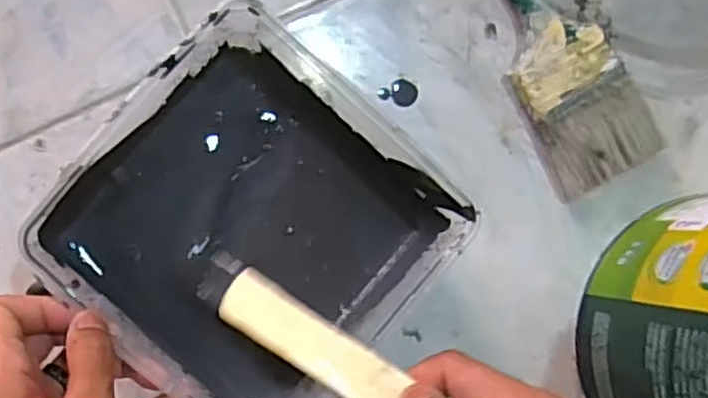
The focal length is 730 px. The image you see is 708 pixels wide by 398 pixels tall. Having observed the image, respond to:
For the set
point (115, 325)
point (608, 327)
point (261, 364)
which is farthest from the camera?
point (608, 327)

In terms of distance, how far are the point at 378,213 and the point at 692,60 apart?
226 mm

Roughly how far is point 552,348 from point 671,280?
8.9cm

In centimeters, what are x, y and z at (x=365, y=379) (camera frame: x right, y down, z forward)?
(0.5, 8.4, 33.7)

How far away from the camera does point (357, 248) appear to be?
1.324 feet

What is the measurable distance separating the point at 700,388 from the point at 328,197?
0.20m

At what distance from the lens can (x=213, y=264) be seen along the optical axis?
37.4cm

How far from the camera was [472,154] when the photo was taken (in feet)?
1.46

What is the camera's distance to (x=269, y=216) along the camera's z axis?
395 mm

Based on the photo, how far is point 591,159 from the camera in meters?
0.45

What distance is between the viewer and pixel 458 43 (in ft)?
1.48

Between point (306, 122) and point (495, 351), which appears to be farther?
point (495, 351)

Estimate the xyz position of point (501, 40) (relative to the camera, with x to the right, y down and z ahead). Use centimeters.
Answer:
(8.5, -9.3, 45.5)

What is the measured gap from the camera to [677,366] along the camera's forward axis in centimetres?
37.1

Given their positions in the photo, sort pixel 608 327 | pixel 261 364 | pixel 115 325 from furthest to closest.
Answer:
pixel 608 327 > pixel 261 364 > pixel 115 325

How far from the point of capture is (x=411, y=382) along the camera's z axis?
1.090ft

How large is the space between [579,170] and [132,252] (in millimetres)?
259

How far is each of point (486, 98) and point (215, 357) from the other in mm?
220

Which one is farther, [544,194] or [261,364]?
[544,194]

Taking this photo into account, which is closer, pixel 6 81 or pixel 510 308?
pixel 6 81

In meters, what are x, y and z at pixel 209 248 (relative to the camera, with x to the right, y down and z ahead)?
(-0.076, 0.026, 0.377)

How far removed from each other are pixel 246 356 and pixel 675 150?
288 millimetres

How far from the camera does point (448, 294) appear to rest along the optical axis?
44.0 centimetres
